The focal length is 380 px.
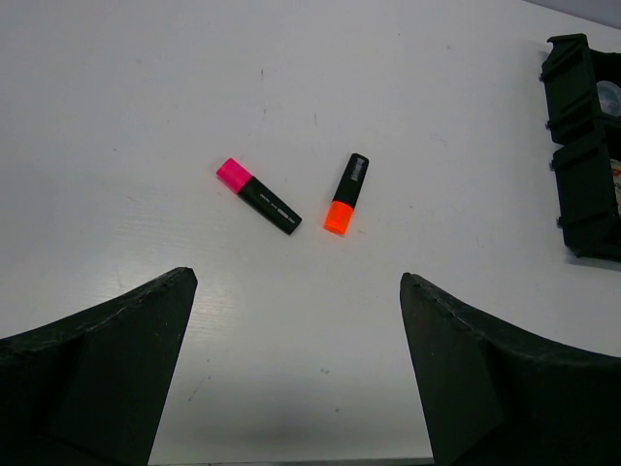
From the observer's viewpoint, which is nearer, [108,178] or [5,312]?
[5,312]

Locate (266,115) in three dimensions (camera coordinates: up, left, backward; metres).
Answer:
(0.145, 0.053, -0.454)

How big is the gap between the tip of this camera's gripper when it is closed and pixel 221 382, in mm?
259

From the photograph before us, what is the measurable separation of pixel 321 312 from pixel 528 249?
0.300 metres

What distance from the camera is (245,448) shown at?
1.162 ft

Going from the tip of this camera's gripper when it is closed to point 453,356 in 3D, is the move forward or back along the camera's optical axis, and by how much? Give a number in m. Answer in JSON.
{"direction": "back", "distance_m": 0.055}

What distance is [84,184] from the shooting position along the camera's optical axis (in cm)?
37.9

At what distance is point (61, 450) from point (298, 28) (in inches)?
20.97

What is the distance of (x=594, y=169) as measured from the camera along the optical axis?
48.9 centimetres

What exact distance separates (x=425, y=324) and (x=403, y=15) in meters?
0.576

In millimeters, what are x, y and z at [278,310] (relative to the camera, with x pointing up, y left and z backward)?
(-76, 33, -396)

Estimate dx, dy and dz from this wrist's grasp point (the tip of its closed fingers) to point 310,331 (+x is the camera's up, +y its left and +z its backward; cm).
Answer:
(-8.3, -0.6, -24.9)

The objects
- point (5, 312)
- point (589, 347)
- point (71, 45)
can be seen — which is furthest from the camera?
point (589, 347)

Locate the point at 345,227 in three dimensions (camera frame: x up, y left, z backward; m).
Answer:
(0.010, -0.040, -0.430)

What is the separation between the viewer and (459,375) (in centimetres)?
9.1

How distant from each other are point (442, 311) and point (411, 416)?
1.163ft

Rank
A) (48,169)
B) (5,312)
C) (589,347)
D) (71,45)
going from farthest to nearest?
(589,347) → (71,45) → (48,169) → (5,312)

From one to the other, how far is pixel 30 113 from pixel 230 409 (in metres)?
0.359

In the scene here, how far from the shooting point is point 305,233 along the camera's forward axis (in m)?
0.427

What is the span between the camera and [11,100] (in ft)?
1.257

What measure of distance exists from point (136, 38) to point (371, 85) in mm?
293

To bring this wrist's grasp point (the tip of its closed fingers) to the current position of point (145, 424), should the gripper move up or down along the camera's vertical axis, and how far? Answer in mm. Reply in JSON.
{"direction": "down", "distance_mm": 37}

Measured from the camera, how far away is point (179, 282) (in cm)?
13.6

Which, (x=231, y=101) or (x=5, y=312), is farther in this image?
(x=231, y=101)

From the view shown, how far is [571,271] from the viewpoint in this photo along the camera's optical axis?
1.681 ft

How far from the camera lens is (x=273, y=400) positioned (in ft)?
1.220
